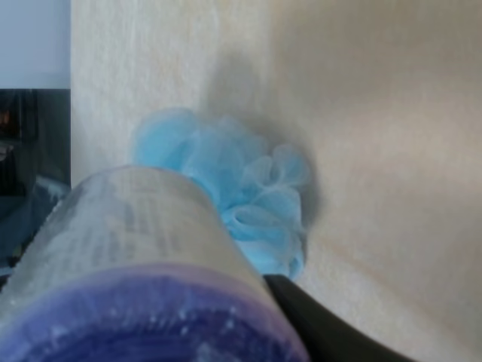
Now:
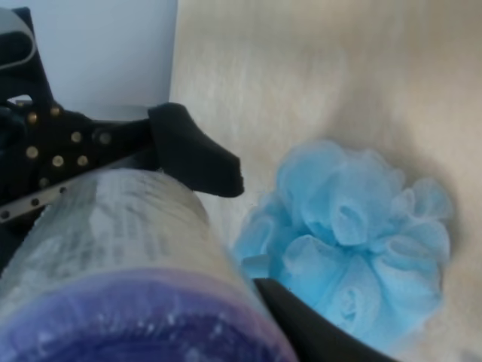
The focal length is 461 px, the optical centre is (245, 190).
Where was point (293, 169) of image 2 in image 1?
[140, 139]
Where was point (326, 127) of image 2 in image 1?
[208, 92]
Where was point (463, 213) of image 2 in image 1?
[320, 178]
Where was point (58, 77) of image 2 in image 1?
out of view
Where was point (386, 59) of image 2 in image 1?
[254, 21]
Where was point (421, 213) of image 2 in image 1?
[274, 180]
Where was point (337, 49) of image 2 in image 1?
[213, 9]
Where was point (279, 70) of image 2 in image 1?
[164, 31]
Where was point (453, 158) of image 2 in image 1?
[311, 124]
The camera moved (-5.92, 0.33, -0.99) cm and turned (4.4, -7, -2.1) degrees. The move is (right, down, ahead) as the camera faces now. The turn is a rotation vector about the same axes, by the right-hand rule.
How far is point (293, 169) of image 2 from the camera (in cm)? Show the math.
Match in image 1: (140, 139)
Lens distortion: small
Corrected for the turn = (140, 139) rotated by (-4.4, 7, 2.1) degrees = (200, 173)
Parallax in x = 200 - 293 = -93 px
Pixels from centre = 200 - 245 = -45 px
Depth = (focal length * move right - pixels from centre * move ahead) / parallax = (461 * (-5.92) - (-45) * (-0.99)) / (-93) = (-2729.12 - 44.55) / (-93) = -2773.67 / (-93) = 29.8 cm
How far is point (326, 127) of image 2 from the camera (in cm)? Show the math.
Match in image 1: (208, 92)
Lens distortion: small
Corrected for the turn = (208, 92) rotated by (-4.4, 7, 2.1) degrees = (267, 128)
Parallax in x = 267 - 326 = -59 px
Pixels from centre = 267 - 245 = 22 px
Depth = (focal length * move right - pixels from centre * move ahead) / parallax = (461 * (-5.92) - 22 * (-0.99)) / (-59) = (-2729.12 - (-21.78)) / (-59) = -2707.34 / (-59) = 45.9 cm
